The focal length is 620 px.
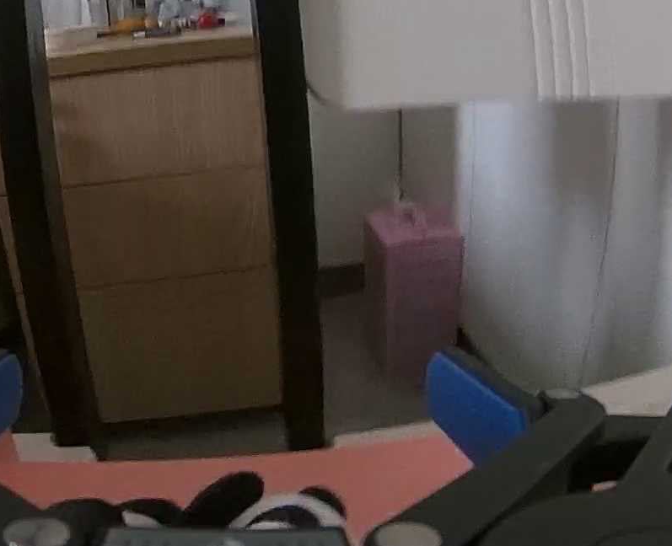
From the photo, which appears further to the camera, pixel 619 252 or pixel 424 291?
pixel 424 291

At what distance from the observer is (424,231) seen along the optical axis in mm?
1034

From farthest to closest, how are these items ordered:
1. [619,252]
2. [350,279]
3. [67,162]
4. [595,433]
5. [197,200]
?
[350,279] > [197,200] > [67,162] > [619,252] > [595,433]

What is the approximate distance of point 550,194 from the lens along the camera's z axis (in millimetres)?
721

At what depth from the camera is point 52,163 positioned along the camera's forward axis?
309 millimetres

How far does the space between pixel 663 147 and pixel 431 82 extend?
1.022 ft

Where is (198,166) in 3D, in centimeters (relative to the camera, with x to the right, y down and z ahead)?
(-17.2, -13.4, 77.3)

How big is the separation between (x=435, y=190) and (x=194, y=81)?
53.0cm

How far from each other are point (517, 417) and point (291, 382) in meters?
0.243

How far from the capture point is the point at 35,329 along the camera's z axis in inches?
12.35

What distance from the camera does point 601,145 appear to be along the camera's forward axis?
1.963 ft

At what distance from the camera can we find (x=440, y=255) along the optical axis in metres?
1.012

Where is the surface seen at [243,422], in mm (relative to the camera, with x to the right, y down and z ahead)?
(-139, 235, 960)

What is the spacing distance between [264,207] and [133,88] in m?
0.230

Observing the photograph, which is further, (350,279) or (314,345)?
(350,279)

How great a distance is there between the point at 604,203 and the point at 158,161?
528 millimetres

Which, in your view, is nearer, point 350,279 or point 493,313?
point 493,313

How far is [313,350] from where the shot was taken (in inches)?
13.00

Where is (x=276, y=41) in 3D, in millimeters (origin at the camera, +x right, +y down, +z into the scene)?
(-26, -109, 282)

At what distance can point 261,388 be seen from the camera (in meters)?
0.940

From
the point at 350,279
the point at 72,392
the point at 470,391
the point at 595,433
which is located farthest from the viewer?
the point at 350,279

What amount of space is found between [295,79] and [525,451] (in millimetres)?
244

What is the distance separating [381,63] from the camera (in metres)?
0.298
